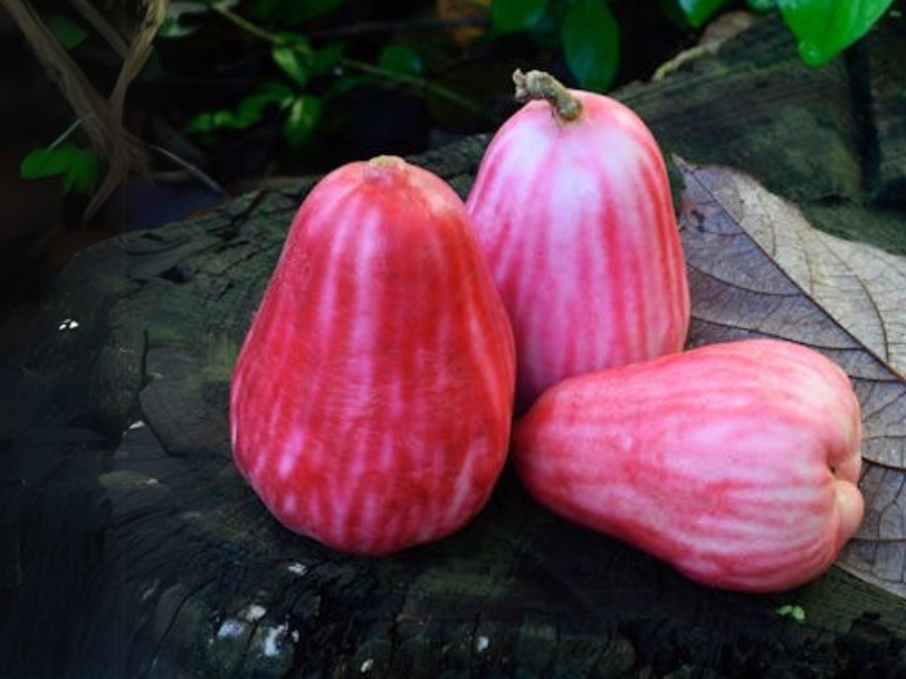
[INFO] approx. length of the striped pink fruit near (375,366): 7.6 centimeters
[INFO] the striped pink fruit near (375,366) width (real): 5.3 centimeters
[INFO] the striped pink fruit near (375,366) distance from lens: 41.5 centimeters
